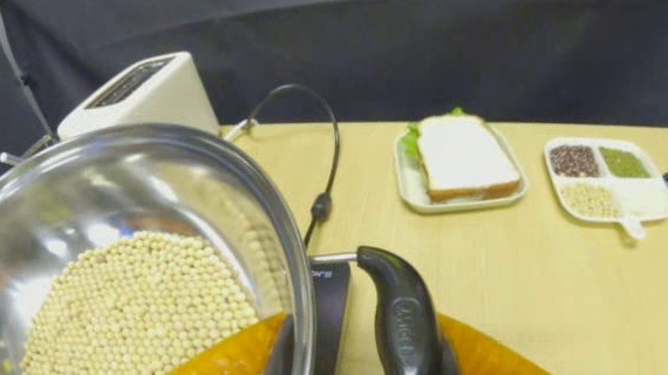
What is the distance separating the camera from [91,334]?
190mm

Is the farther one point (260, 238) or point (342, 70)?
point (342, 70)

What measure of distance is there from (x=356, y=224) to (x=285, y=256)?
274mm

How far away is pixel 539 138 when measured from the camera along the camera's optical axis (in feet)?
1.596

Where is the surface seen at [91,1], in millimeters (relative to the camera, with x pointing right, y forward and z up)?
(-516, 579, 431)

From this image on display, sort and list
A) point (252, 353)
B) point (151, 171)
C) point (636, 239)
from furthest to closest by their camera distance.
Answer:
point (636, 239)
point (151, 171)
point (252, 353)

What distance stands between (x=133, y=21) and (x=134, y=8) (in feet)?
0.103

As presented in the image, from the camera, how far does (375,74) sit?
653mm

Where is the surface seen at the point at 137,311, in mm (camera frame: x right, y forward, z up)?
(-124, 204, -89)

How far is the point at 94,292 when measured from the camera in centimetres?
21.8

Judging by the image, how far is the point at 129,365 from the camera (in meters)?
0.174

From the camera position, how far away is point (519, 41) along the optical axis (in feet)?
1.842

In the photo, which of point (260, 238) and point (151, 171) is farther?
point (151, 171)

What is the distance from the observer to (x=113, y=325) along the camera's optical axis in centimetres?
19.6

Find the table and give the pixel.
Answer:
(654, 328)

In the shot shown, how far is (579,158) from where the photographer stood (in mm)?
423

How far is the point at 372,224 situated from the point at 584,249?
9.38 inches

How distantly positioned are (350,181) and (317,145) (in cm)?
10.7
